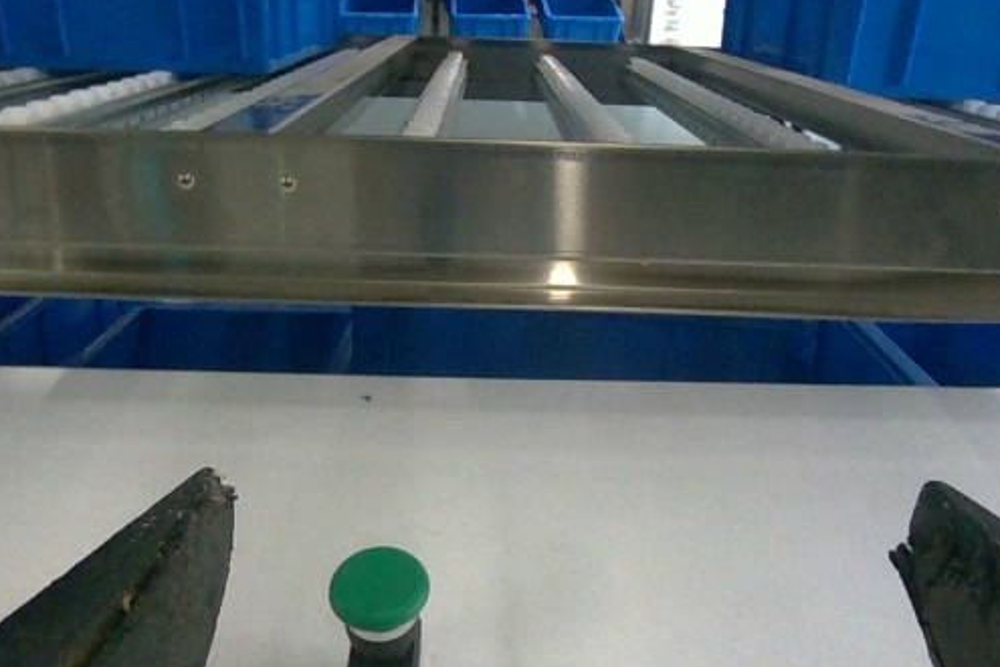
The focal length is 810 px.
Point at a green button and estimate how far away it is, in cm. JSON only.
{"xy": [382, 583], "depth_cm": 30.5}
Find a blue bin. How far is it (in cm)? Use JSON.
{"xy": [162, 17], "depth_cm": 88.0}
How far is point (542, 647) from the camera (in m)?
0.370
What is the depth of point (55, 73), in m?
0.924
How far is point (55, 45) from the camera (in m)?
0.892
